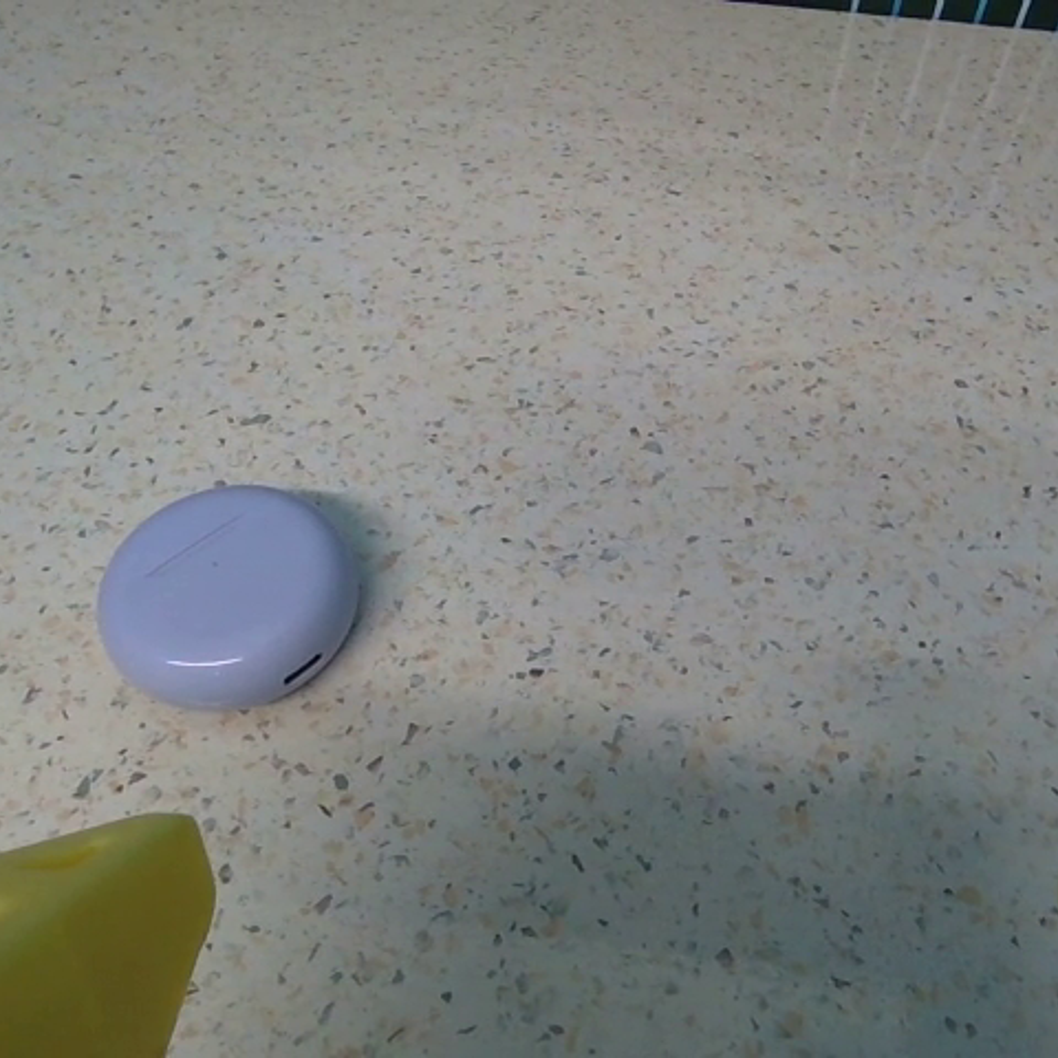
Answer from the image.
How wide does the lilac case measure? Roughly is fine. Answer in a sentence.
The true width of the lilac case is 5 centimetres.
Find the depth of the lilac case. Roughly is fine. Answer in a sentence.
The range from the camera to the lilac case is 16 centimetres.
